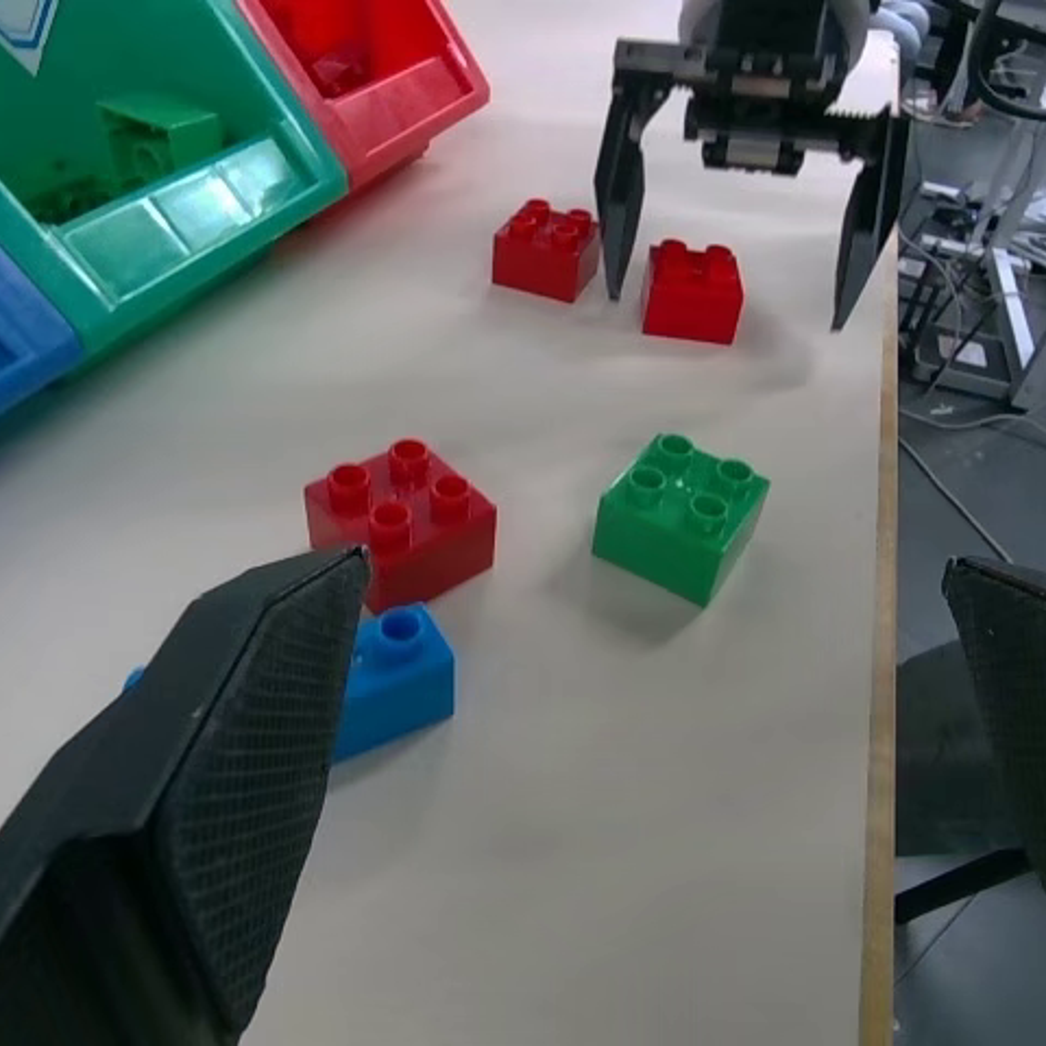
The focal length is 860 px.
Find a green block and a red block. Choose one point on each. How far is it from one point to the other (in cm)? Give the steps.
Green block: at (676, 517), depth ≈ 20.6 cm
Red block: at (426, 524), depth ≈ 19.6 cm
Difference in the image plane ≈ 5.8 cm
Depth difference = 20.6 - 19.6 = 1.0 cm
Distance = sqrt(difference in the image plane^2 + depth difference^2) = sqrt(5.8^2 + 1.0^2) = 5.9 cm
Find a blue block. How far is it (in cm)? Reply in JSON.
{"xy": [402, 687], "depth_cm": 16.2}
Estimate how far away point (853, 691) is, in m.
0.189
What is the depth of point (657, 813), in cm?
16.3
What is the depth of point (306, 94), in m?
0.289
